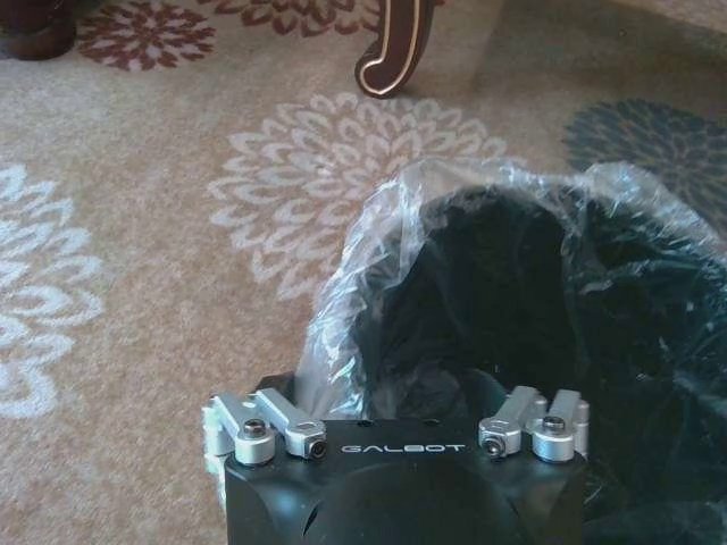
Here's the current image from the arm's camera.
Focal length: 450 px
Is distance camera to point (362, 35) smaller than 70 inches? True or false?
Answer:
true
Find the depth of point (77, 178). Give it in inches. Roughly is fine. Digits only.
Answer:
22
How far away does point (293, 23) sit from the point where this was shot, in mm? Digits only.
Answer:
842
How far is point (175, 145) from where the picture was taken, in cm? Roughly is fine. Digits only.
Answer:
62
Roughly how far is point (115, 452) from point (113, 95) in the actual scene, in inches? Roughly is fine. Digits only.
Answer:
21
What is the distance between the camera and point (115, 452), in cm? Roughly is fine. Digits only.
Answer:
40
